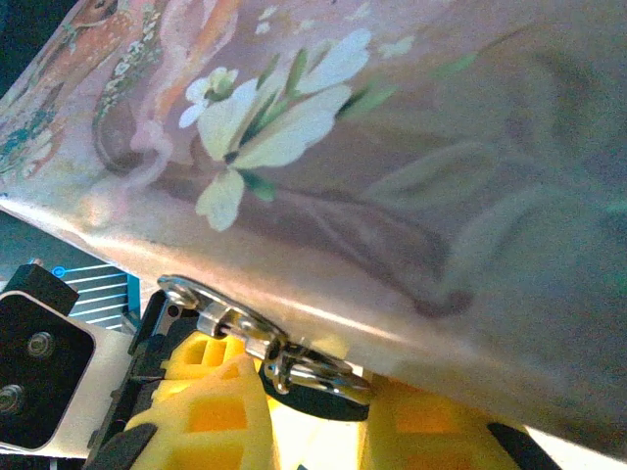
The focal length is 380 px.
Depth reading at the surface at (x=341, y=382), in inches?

About 3 inches

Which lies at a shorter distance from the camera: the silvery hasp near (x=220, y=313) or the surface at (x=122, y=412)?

The silvery hasp near (x=220, y=313)

